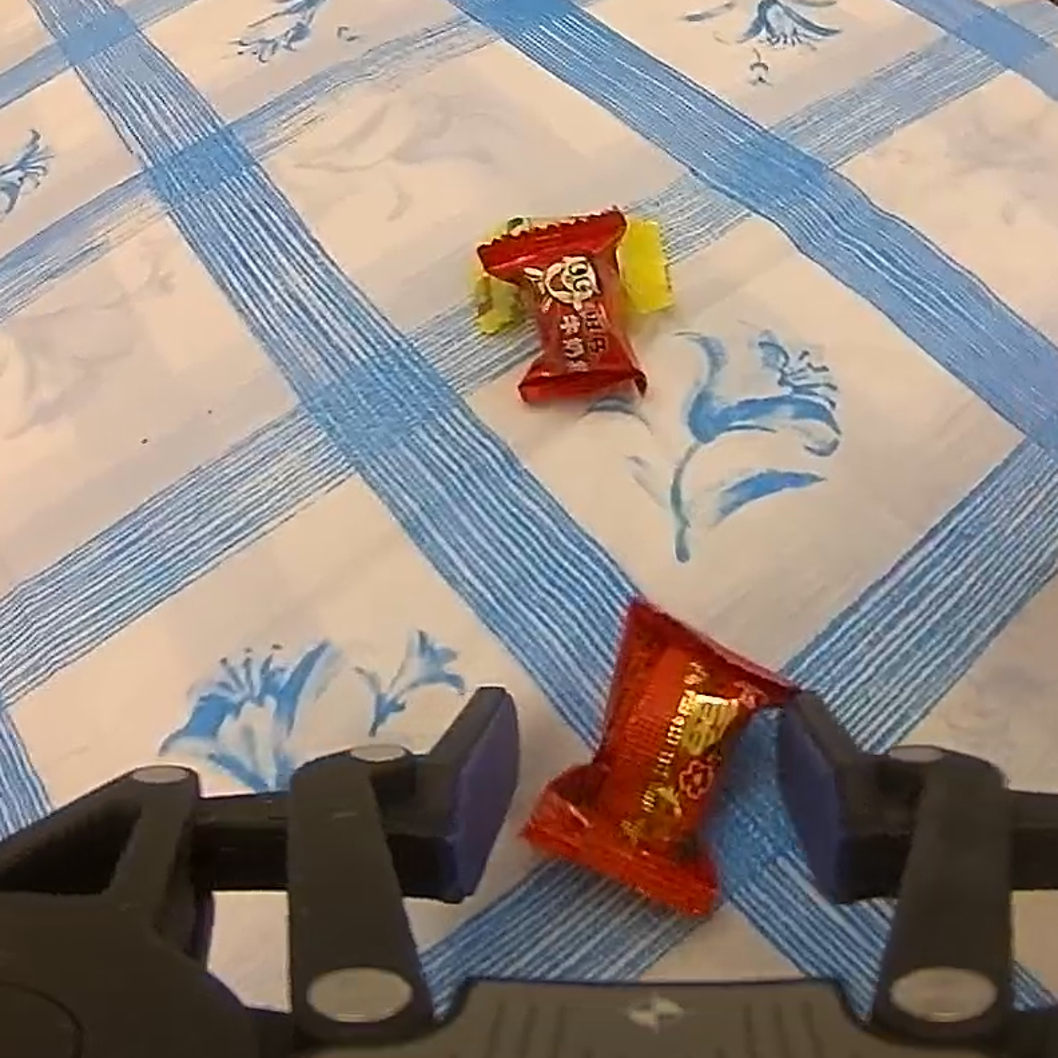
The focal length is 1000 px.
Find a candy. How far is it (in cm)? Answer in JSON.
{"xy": [629, 812], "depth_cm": 15.2}
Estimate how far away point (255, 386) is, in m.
0.214
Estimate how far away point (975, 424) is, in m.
0.213
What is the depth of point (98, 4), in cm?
31.3
